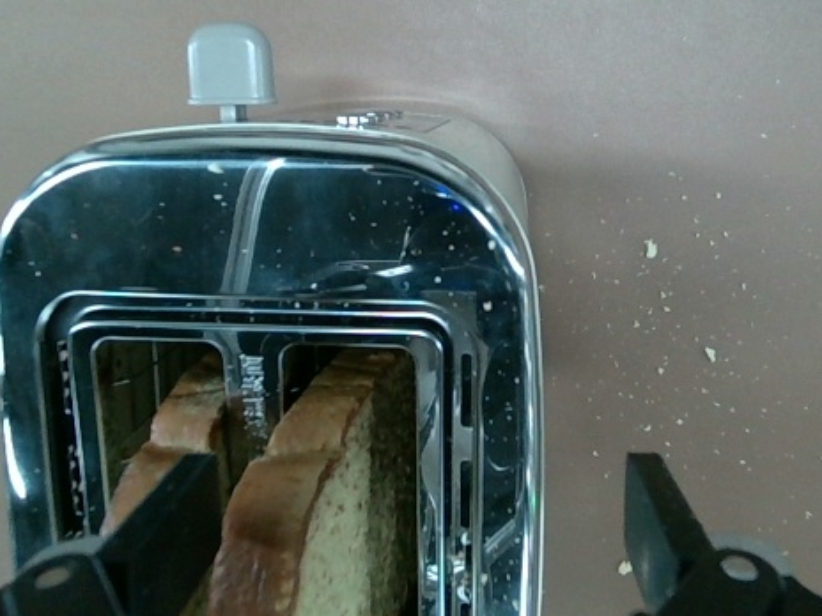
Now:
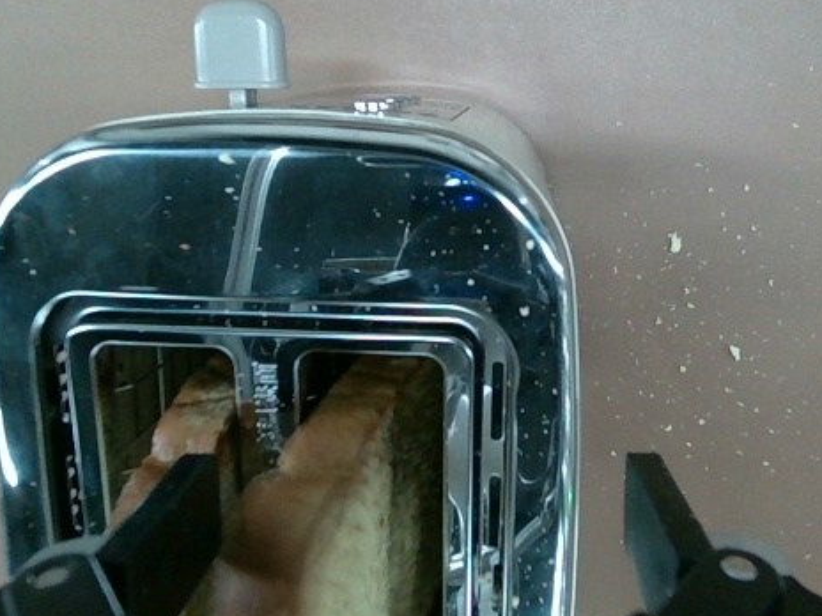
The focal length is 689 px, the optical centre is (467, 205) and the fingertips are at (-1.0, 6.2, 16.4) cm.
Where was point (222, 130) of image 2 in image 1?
[212, 142]
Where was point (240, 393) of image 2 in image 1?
[229, 384]
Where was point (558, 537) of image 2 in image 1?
[525, 521]
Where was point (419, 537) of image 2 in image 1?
[394, 528]
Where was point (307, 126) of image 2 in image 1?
[292, 139]
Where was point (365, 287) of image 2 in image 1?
[345, 285]
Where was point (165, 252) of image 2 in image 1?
[159, 254]
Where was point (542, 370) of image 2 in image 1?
[505, 361]
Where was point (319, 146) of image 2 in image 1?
[301, 156]
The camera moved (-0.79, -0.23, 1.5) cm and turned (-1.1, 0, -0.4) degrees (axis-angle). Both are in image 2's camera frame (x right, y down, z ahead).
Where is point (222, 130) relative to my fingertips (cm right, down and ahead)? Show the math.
Same point in image 1: (212, 142)
Lens distortion: small, but the parallax is too slight for a reliable depth
Depth by eye ≈ 15.9 cm
Right of the camera = (x - centre x) * depth / focal length = (222 - 467) * 15.9 / 689 = -5.7 cm
Down from the camera = (y - centre y) * depth / focal length = (130 - 205) * 15.9 / 689 = -1.7 cm
From the fingertips = (right, down, depth) - fingertips = (-5.7, -1.7, 15.9) - (-1.0, 6.2, 16.4) = (-4.7, -7.9, -0.5) cm
If I closed now, would that point be between the fingertips? no
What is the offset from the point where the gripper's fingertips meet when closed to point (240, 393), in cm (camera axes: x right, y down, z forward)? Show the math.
Same point in image 1: (229, 384)
Lens distortion: small
With the camera's turn undone = (229, 384) rotated by (1.1, 0, 0.4) degrees = (229, 368)
Parallax in y = 368 - 393 = -25 px
Pixels from centre = 368 - 205 = 163 px
Depth = (focal length * move down - pixels from centre * move ahead) / parallax = (689 * (-0.23) - 163 * 1.5) / (-25) = (-158.47 - 244.5) / (-25) = -402.97 / (-25) = 16.1 cm
Right of the camera = (x - centre x) * depth / focal length = (240 - 467) * 16.1 / 689 = -5.3 cm
Down from the camera = (y - centre y) * depth / focal length = (393 - 205) * 16.1 / 689 = 4.4 cm
From the fingertips = (right, down, depth) - fingertips = (-5.3, 4.4, 16.1) - (-1.0, 6.2, 16.4) = (-4.3, -1.8, -0.3) cm
If I closed now, would that point be between the fingertips? no
